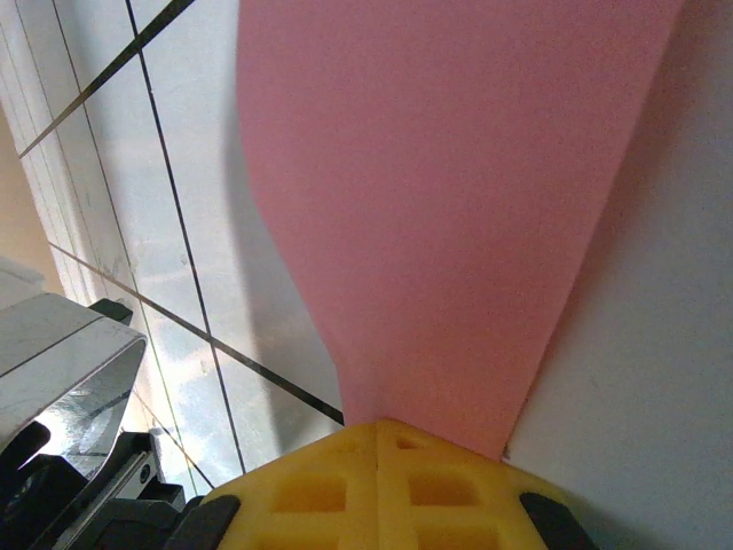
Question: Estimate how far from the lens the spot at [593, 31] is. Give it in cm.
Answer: approx. 4.5 cm

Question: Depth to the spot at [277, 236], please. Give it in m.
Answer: approx. 0.105 m

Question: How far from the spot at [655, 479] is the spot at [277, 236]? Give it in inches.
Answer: approx. 3.3 in

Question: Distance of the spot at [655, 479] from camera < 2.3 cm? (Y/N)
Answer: N

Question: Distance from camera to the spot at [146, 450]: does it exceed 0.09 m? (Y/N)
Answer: Y

